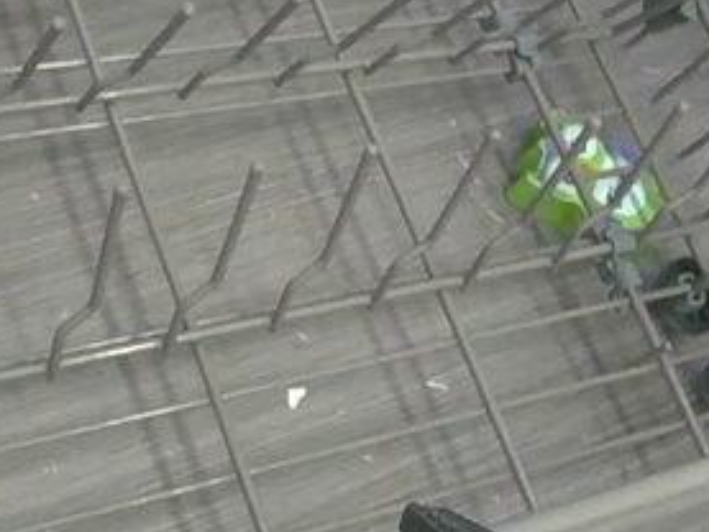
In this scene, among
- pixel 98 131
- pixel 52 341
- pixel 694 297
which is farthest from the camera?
pixel 694 297

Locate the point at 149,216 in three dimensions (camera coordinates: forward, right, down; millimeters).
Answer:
(434, -81, -20)

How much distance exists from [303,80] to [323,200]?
62 millimetres

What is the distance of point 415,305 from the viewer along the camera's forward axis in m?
0.491

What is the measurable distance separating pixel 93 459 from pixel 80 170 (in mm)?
124

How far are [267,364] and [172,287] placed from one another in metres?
0.052

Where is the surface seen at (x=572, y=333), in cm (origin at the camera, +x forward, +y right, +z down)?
(52.2, 9.1, 3.1)

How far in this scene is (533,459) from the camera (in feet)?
1.586

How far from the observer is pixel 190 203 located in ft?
1.525

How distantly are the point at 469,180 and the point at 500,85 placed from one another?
83 millimetres

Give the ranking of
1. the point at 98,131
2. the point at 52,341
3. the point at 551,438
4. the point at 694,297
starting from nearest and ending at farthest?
the point at 52,341, the point at 98,131, the point at 551,438, the point at 694,297

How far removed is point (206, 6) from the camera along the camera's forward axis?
51.6 centimetres

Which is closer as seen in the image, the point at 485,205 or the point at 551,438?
the point at 551,438

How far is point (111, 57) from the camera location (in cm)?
47.9

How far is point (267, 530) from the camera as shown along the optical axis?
0.381 m

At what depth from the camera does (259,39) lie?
1.656ft

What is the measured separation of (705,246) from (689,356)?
0.304ft

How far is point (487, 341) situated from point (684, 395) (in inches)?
3.12

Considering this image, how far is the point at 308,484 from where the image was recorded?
431mm

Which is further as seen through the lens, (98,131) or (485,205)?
(485,205)

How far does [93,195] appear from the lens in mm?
446

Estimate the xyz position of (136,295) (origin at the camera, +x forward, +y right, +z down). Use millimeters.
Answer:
(434, -86, 11)
